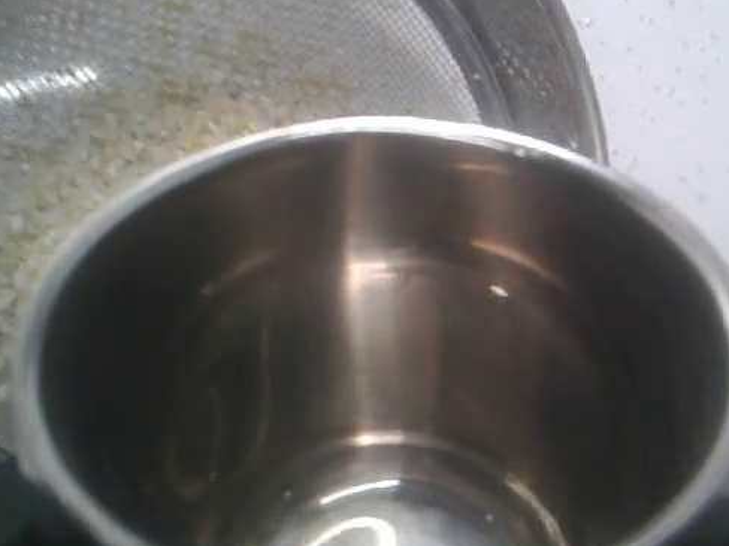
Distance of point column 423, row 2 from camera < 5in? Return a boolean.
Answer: False
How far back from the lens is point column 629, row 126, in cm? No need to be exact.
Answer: 30cm from the camera.
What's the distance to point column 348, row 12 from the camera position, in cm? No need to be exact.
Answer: Depth: 24cm.
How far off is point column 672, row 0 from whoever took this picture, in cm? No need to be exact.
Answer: 32cm or so.
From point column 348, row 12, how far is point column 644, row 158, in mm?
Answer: My estimate is 142mm.
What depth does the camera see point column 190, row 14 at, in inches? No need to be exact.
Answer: Roughly 9in from the viewpoint.
